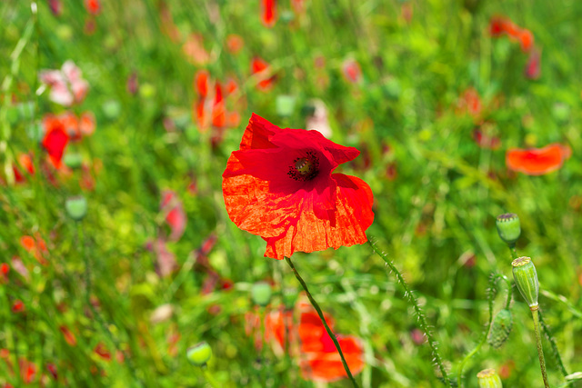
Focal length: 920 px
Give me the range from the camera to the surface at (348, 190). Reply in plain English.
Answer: I'd estimate 37.0 centimetres.
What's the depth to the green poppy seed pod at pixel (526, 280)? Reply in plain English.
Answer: Estimated at 33.7 centimetres.
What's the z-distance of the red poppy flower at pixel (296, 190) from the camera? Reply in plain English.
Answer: Roughly 40.5 centimetres from the viewpoint.
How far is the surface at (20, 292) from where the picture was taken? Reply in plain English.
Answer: Estimated at 52.4 centimetres.
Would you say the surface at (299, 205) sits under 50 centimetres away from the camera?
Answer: yes
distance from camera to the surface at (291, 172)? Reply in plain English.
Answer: Close to 41.2 centimetres.
